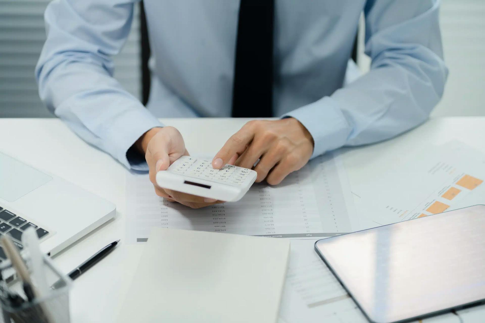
Prompt: What's the depth to the black pen near x=88, y=263? (Unit: cm) Format: JSON
Response: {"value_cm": 78.1}

Prompt: what is distance of the white calculator near x=207, y=179 to the camera
(Unit: cm) Format: JSON
Response: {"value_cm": 80.9}

Prompt: What depth does the camera see the printed spreadsheet document near x=258, y=208 at? (Unit: cm) Format: JSON
Response: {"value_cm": 88.3}

